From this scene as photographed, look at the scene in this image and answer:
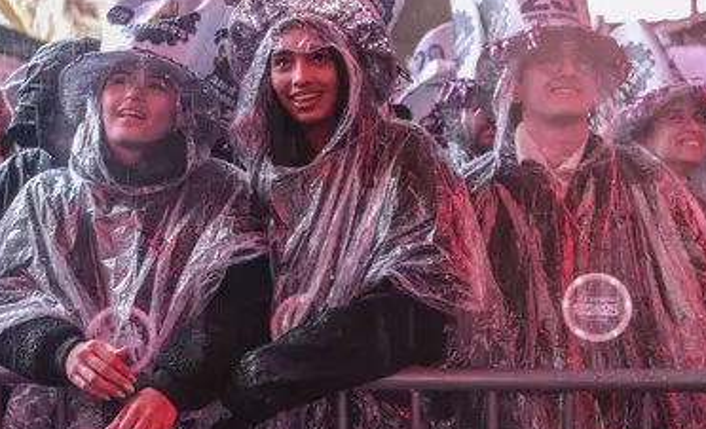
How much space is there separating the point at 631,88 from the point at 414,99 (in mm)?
2143

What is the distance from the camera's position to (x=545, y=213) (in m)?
2.71

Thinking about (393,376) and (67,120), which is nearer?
(393,376)

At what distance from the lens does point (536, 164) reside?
2.77 meters

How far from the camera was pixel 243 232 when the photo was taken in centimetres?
252

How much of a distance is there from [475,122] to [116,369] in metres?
2.22

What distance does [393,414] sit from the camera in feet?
8.07

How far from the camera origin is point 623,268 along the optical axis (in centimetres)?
265

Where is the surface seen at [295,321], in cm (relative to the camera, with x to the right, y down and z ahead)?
(-12, 23, 241)

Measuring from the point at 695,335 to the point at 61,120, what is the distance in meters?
1.96

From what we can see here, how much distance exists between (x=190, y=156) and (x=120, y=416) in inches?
25.6

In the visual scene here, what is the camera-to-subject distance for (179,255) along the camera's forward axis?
8.35 feet

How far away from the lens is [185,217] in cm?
258

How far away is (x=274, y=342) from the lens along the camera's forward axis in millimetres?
2322

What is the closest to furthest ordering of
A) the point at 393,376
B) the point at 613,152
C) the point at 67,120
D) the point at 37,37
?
the point at 393,376
the point at 613,152
the point at 67,120
the point at 37,37

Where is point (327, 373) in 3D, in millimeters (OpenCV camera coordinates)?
(-51, 318, 2250)

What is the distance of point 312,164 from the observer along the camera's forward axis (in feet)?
8.26

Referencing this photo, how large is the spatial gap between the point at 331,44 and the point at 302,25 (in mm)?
87

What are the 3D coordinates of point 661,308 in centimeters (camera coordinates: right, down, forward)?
(73, 22, 260)

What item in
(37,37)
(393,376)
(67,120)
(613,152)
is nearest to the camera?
(393,376)

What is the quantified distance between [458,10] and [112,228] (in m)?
1.46

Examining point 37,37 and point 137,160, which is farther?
point 37,37

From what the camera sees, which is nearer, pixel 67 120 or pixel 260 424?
pixel 260 424
